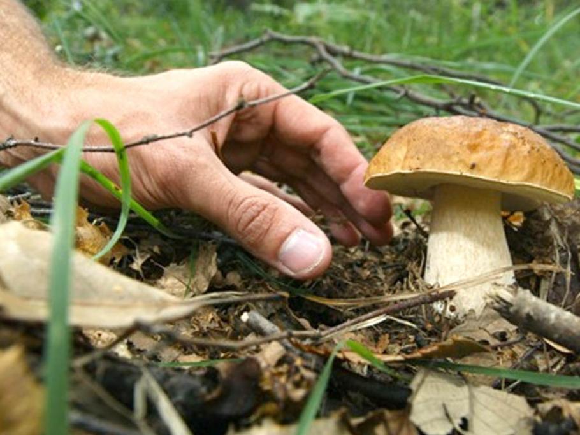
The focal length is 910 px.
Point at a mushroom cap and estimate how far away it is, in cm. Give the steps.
Position in the image: (471, 162)
Edges: (376, 154), (571, 173)
Size in pixels = √((571 − 376)² + (173 − 154)²) = 196 px
Real size ≈ 9.0 cm
Distance from the camera = focal length × real size ÷ size in pixels = 910 × 9.0 ÷ 196 = 41.8 cm
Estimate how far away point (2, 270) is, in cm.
28.7
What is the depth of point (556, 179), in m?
0.42
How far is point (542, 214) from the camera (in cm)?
47.8
